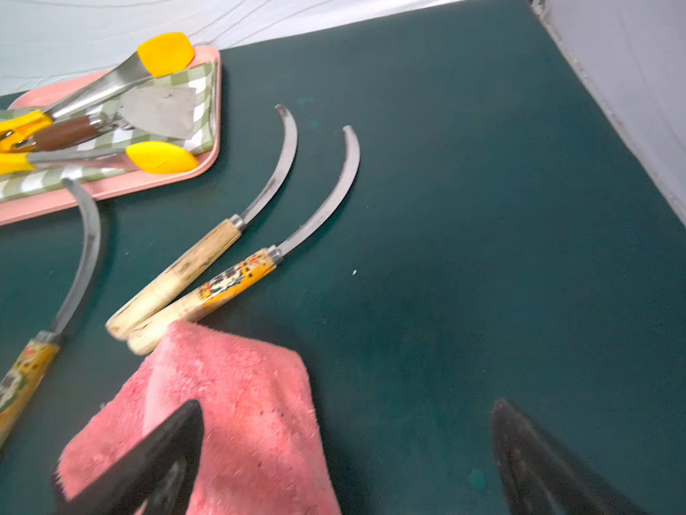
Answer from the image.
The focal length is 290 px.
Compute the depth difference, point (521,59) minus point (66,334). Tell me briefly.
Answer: About 80 millimetres further away.
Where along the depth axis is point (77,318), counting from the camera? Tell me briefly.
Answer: 277 millimetres.
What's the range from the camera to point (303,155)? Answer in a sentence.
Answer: Its depth is about 327 millimetres.
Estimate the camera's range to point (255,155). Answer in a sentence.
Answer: Point (255,155) sits about 336 millimetres away.
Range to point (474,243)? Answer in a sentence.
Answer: The camera is 265 millimetres from point (474,243).
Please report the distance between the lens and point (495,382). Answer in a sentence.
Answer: The camera is 219 millimetres from point (495,382).
